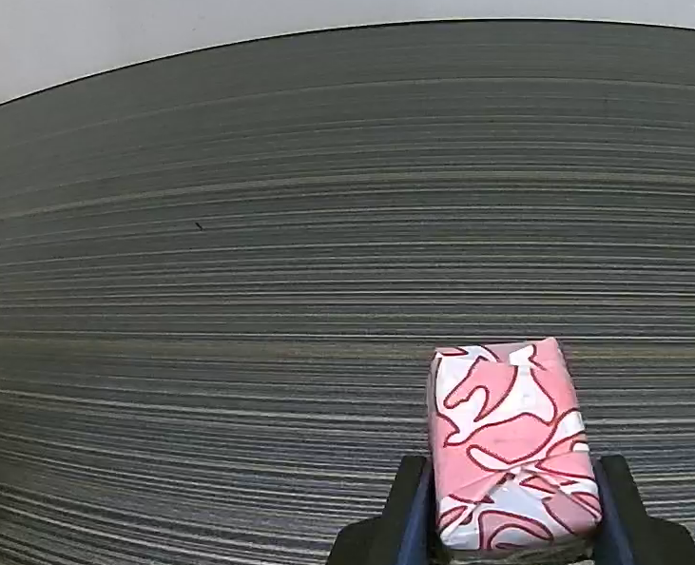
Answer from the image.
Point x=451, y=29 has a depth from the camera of 302 millimetres.
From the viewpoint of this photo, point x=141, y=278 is 203 millimetres away.
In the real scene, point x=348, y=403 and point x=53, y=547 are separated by 94 millimetres, point to point.
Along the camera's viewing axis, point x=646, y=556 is 74 millimetres out.
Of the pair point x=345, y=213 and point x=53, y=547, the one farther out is point x=345, y=213.
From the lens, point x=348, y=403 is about 148 millimetres away.
